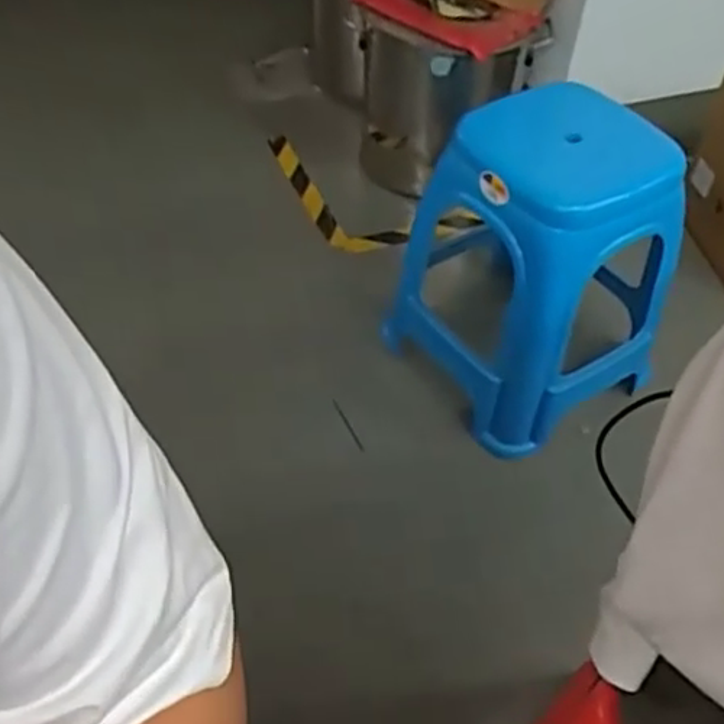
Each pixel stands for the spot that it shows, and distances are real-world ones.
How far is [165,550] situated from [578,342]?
1.442 meters

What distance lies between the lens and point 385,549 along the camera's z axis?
1.345 m

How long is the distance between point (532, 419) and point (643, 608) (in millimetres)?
895

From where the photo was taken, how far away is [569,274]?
4.000ft

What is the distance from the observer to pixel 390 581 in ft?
4.314

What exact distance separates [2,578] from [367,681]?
1077mm

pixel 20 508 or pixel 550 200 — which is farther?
pixel 550 200

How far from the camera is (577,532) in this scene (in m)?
1.264

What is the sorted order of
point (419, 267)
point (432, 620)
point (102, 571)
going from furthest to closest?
1. point (419, 267)
2. point (432, 620)
3. point (102, 571)

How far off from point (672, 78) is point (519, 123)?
3.407 feet

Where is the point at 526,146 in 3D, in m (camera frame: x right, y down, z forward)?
(0.242, -0.316, 1.259)

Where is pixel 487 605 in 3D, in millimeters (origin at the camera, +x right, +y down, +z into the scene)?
(186, 362, 1259)

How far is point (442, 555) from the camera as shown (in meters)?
1.323

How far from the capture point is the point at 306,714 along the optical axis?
1.213 m

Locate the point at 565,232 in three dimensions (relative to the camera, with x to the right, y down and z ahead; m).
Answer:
(0.278, -0.177, 1.165)

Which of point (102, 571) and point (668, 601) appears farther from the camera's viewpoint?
point (668, 601)

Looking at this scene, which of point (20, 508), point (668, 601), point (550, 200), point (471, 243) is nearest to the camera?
point (20, 508)

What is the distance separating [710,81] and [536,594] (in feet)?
4.765

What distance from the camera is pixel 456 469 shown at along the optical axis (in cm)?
140.4

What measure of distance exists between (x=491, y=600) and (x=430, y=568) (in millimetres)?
108

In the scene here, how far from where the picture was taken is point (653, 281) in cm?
137.8

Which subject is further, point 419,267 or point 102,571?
point 419,267

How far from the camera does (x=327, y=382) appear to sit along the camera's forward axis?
1596mm
